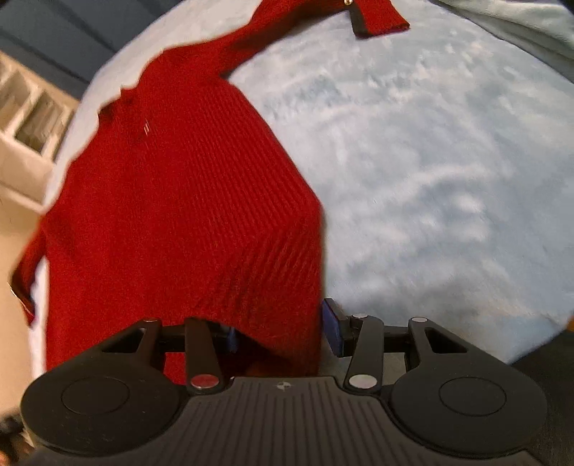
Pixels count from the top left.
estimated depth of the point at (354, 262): 17.5cm.
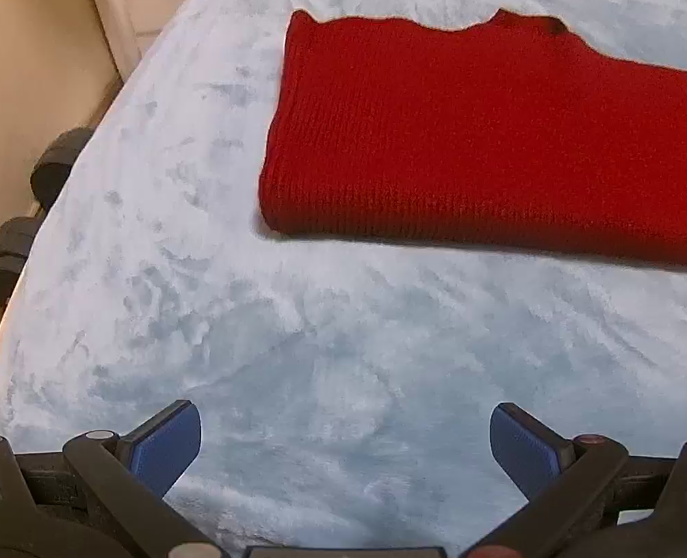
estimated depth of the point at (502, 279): 34.4cm.
